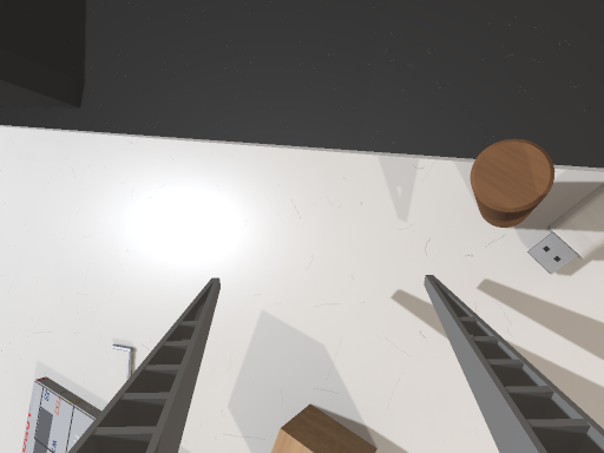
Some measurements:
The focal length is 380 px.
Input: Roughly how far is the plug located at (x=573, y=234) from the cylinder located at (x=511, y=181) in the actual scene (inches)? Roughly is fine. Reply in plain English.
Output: The plug located at (x=573, y=234) and the cylinder located at (x=511, y=181) sit about 3 in from each other.
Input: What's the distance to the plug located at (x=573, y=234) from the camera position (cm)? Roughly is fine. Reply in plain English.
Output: The camera is separated from the plug located at (x=573, y=234) by 14 cm.
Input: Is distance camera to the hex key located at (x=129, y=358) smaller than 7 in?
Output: no
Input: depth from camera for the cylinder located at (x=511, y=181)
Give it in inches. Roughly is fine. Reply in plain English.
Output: The cylinder located at (x=511, y=181) has a depth from the camera of 4 in.
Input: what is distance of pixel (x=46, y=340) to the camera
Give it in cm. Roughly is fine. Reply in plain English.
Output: Relative to the camera, pixel (x=46, y=340) sits at a depth of 31 cm.
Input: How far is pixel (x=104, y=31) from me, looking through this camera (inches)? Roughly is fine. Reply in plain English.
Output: In camera coordinates, pixel (x=104, y=31) has a depth of 59 in.
